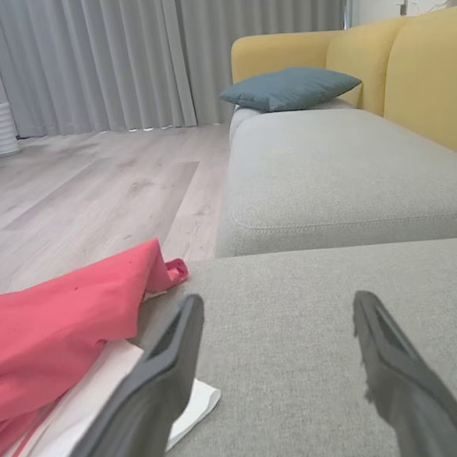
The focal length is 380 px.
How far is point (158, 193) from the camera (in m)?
1.840
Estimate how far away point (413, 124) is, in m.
1.233
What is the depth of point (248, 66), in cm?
258.6
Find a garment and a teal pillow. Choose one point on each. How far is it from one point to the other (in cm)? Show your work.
Garment: pixel (0, 351), depth ≈ 23.8 cm
Teal pillow: pixel (295, 88), depth ≈ 158.5 cm
Offset in the image plane ≈ 85.8 cm
Depth offset = 158.5 - 23.8 = 134.7 cm
Distance = √(offset in the image plane² + depth offset²) = √(85.8² + 134.7²) = 159.7 cm
